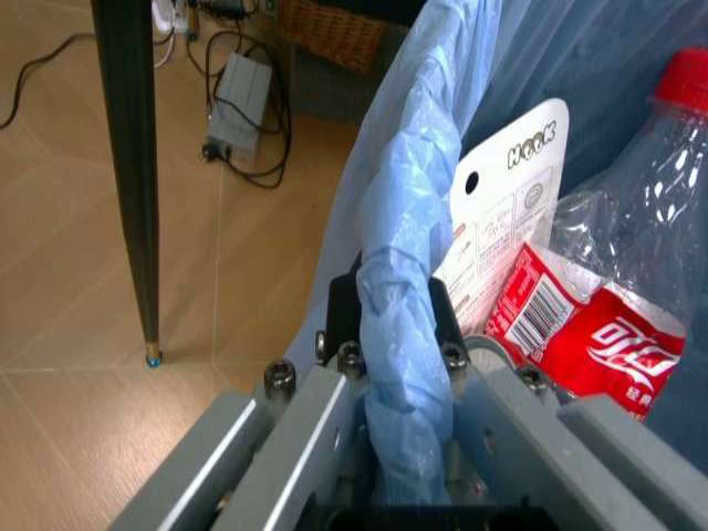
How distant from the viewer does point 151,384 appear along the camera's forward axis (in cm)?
76.3

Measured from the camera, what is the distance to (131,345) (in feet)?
2.549

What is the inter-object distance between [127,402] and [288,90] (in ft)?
2.616

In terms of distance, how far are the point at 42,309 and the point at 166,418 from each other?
316mm

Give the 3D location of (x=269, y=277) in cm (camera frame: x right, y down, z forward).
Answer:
(-21.3, 1.4, 92.1)

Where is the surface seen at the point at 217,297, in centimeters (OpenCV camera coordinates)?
(-32.7, 5.0, 86.6)

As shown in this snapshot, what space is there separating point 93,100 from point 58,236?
0.309 meters

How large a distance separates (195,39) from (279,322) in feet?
2.411

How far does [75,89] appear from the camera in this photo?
93.2cm

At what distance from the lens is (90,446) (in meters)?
0.698

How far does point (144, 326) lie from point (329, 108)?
0.732 metres

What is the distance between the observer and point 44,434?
2.243 ft

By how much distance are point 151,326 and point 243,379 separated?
0.231m

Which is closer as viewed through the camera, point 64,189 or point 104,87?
point 104,87

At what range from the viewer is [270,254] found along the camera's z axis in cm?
94.2

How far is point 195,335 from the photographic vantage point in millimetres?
823

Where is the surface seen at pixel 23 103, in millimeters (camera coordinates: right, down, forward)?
(-817, -311, 879)

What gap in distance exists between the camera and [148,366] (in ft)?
2.536

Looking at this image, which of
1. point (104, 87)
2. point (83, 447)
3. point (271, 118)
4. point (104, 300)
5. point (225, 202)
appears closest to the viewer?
point (104, 87)

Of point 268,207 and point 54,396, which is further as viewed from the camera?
point 268,207

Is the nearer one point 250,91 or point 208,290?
point 208,290

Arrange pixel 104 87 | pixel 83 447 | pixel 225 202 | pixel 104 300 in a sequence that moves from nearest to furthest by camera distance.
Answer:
pixel 104 87, pixel 83 447, pixel 104 300, pixel 225 202

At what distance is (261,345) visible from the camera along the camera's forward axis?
85.9 centimetres
